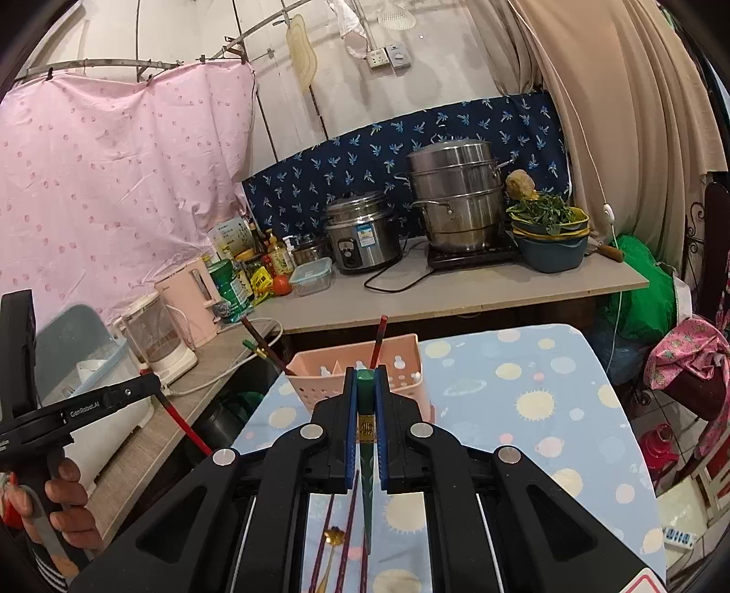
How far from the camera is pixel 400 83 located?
0.93 m

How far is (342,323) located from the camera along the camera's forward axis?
0.71 meters

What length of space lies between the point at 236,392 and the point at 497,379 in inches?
28.47

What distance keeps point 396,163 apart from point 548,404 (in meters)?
1.00

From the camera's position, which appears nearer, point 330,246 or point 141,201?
point 141,201

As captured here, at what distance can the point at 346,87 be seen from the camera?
984mm

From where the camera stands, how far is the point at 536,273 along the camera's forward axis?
2.159 ft

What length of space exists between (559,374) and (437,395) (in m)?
0.22

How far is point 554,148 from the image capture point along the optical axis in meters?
0.75

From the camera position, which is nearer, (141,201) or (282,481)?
(282,481)

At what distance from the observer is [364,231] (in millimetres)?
904

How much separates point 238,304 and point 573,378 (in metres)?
0.97

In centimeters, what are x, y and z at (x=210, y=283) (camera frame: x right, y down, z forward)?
(-47.2, -7.1, 75.6)

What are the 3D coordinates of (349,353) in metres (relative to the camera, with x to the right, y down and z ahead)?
(-0.025, 0.068, 0.409)

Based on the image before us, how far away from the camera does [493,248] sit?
0.76 m

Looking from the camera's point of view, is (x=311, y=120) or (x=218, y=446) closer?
(x=218, y=446)

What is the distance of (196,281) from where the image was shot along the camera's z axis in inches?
29.52
